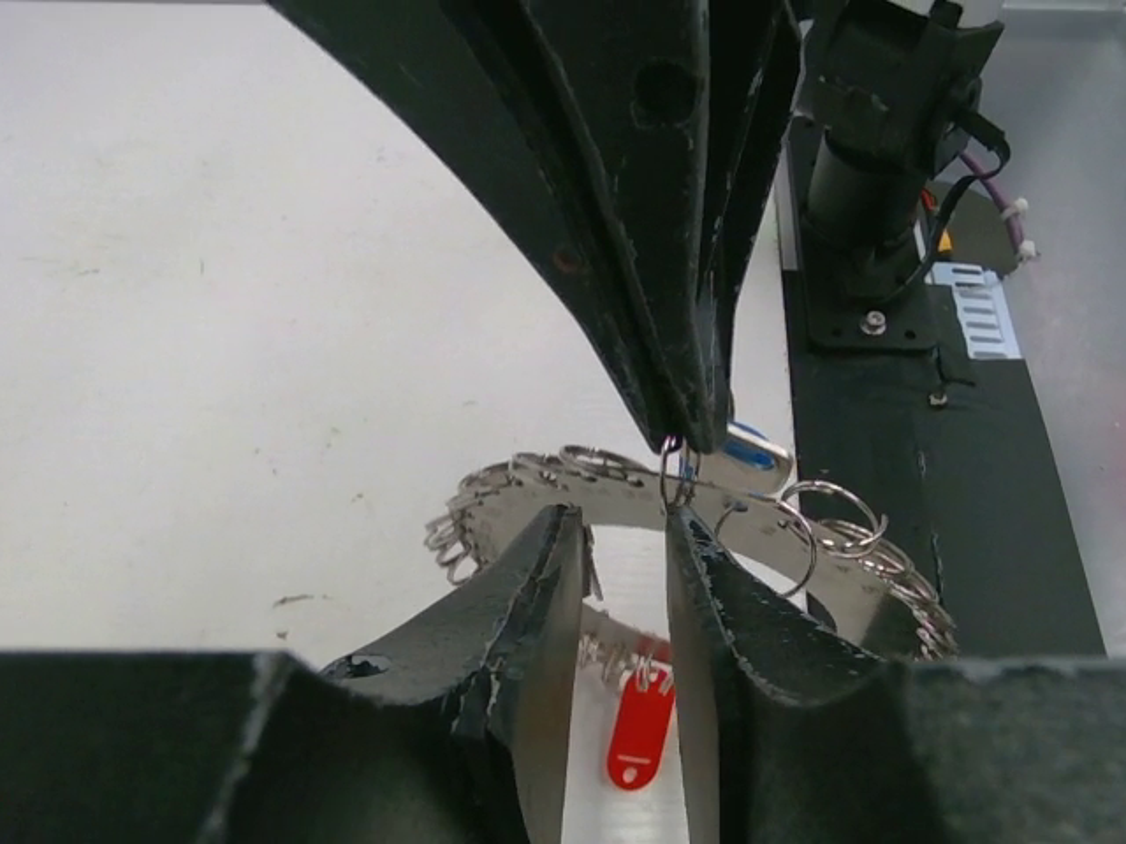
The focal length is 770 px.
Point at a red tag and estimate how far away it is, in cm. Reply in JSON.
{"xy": [636, 739], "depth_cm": 30.3}
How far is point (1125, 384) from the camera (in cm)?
40.7
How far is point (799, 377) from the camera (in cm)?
40.8
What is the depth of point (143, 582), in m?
0.350
